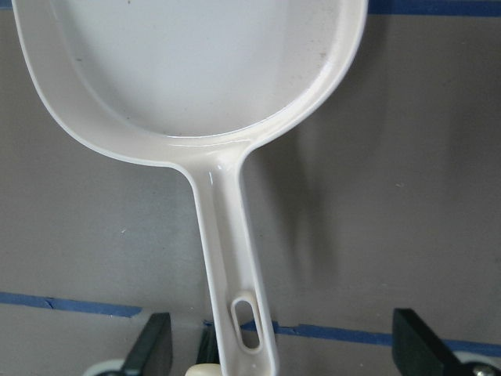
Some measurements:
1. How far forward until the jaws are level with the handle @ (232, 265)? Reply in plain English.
The approach-axis offset between the TCP and the handle @ (232, 265) is 5.3 centimetres.
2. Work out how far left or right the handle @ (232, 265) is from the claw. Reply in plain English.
With respect to the gripper tips, the lateral displacement of the handle @ (232, 265) is 2.4 centimetres left.
